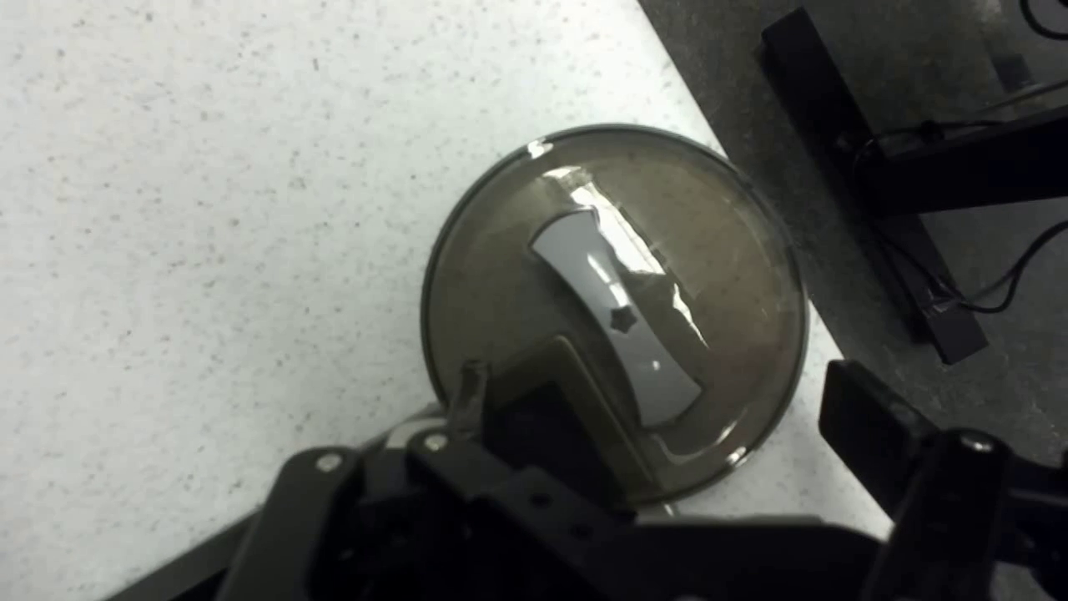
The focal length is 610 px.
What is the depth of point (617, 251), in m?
0.170
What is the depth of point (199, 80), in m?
0.185
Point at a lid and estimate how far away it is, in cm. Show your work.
Pixel: (613, 268)
Edges: (456, 208), (791, 394)
Apparent size = sqrt((791 - 456)**2 + (394 - 208)**2) = 383 px
Actual size ~ 11.1 cm
Depth = focal length * actual size / apparent size = 610 * 11.1 / 383 = 17.7 cm
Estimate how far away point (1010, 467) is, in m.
0.109
